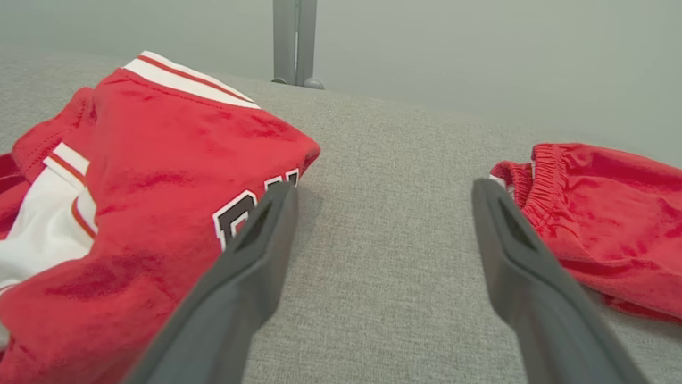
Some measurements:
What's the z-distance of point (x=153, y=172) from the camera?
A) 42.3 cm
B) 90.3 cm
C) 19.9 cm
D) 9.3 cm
C
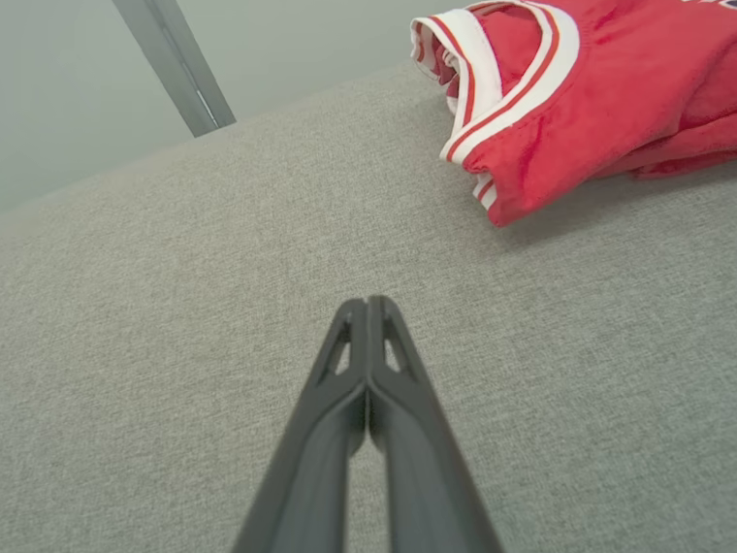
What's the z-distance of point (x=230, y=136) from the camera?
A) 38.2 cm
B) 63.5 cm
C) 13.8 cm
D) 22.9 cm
A
